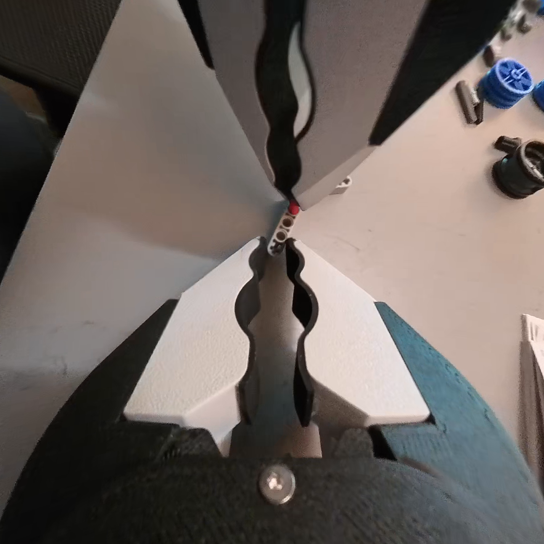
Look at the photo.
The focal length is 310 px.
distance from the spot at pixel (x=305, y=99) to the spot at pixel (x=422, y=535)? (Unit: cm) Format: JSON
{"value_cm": 20.1}
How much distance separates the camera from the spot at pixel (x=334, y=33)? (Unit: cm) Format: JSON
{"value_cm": 6.9}
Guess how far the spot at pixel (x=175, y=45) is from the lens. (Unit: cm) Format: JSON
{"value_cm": 17.8}
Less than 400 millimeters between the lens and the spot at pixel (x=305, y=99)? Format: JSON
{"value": true}
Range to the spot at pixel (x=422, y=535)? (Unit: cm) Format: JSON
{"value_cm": 4.4}
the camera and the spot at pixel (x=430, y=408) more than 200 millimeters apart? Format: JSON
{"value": false}
